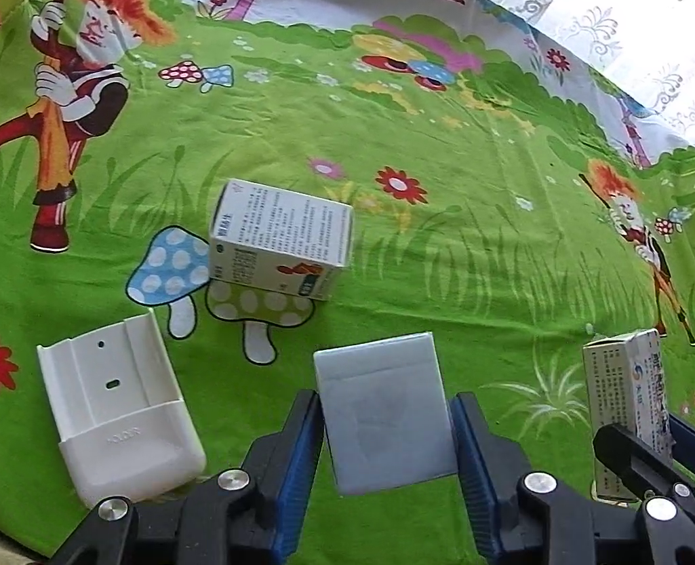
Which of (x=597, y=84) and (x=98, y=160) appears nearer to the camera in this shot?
(x=98, y=160)

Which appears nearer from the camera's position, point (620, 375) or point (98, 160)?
point (620, 375)

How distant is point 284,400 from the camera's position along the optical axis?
0.201m

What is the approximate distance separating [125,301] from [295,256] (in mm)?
94

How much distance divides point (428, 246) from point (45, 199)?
25.6 centimetres

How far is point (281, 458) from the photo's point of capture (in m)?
0.084

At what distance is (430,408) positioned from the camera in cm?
10.6

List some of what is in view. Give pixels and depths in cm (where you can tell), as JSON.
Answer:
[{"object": "plain white box", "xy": [383, 412], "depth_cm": 10.6}, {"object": "larger white medicine box", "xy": [283, 237], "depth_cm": 19.8}, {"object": "white plastic holder", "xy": [116, 410]}]

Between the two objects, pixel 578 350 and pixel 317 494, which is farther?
pixel 578 350

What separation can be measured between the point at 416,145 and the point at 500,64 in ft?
0.841

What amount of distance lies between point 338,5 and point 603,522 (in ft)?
1.739

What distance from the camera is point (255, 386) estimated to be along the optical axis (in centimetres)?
20.0

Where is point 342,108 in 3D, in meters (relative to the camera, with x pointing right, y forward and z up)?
(-0.006, 0.327, 0.144)

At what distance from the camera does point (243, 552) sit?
6.3cm

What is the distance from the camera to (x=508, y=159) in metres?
0.379

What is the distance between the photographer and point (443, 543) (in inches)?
7.45

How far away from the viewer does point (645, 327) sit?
13.22 inches

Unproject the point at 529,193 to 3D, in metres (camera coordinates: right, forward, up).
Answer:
(0.169, 0.360, 0.085)
